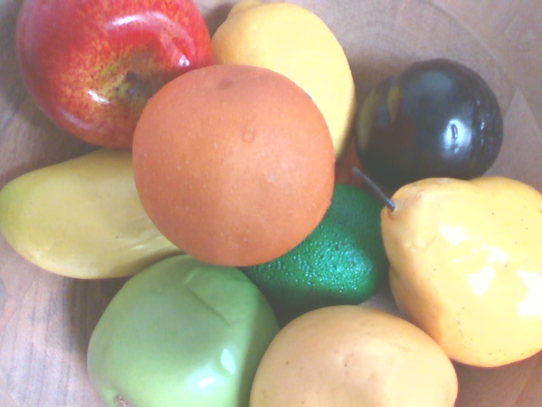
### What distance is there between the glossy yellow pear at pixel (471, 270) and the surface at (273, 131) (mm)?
Close to 90 millimetres.

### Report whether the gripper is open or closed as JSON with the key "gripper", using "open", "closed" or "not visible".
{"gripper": "not visible"}

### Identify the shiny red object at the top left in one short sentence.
It is a red apple, possibly an artificial one.

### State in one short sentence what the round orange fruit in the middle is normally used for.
It is normally used for eating or making juice.

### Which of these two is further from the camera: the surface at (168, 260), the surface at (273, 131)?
The surface at (168, 260), I'd say.

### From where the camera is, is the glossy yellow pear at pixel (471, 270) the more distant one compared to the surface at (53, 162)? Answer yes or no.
No

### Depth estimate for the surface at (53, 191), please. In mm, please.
The surface at (53, 191) sits about 218 millimetres away.

